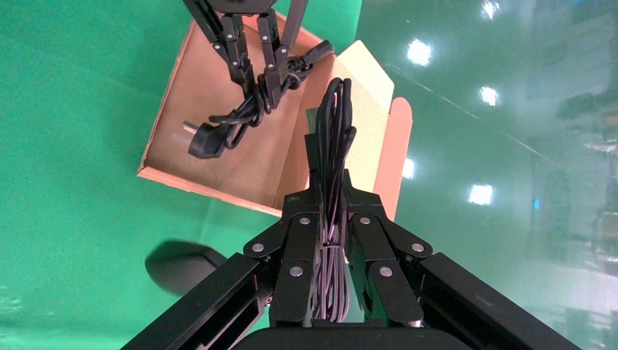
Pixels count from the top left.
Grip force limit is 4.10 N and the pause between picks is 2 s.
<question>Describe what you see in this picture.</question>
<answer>Two black grippers are working above a green surface, each with a bundle of black cable. An open cardboard box sits beneath them, and a dark rounded object lies to its lower left. On the right is a shiny green floor reflecting bright lights.</answer>
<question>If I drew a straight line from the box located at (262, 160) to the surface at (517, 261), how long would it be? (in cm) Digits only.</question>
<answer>74.1</answer>
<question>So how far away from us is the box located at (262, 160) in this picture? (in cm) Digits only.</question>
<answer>41.8</answer>
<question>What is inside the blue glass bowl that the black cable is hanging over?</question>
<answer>There is no blue glass bowl; the black cable at the top hangs over an open brown cardboard box.</answer>
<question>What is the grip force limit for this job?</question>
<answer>4.10 N</answer>
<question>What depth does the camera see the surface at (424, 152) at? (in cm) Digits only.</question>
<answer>62.4</answer>
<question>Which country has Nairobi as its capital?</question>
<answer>Kenya</answer>
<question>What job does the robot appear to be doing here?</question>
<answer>It seems to be packing bundled black cables into a container, or taking them out of it.</answer>
